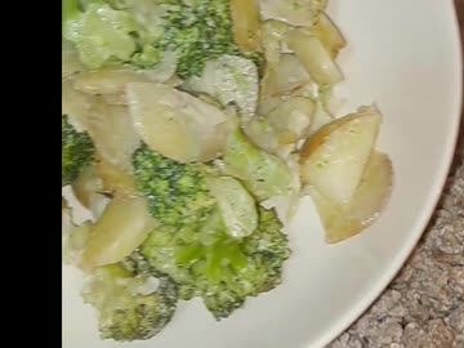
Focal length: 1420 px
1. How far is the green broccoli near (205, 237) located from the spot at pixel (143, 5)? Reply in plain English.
The vector from the green broccoli near (205, 237) to the spot at pixel (143, 5) has a length of 10.1 cm.
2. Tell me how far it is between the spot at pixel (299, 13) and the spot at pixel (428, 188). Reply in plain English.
In the real scene, the spot at pixel (299, 13) and the spot at pixel (428, 188) are separated by 9.5 cm, point to point.
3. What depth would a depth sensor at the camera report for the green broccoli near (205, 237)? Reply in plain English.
The distance between the lens and the green broccoli near (205, 237) is 59.8 cm.
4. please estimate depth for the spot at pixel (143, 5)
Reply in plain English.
The spot at pixel (143, 5) has a depth from the camera of 59.4 cm.
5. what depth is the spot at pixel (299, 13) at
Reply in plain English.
In camera coordinates, the spot at pixel (299, 13) has a depth of 61.9 cm.
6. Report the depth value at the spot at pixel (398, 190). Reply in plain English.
The z-distance from the camera to the spot at pixel (398, 190) is 61.8 cm.
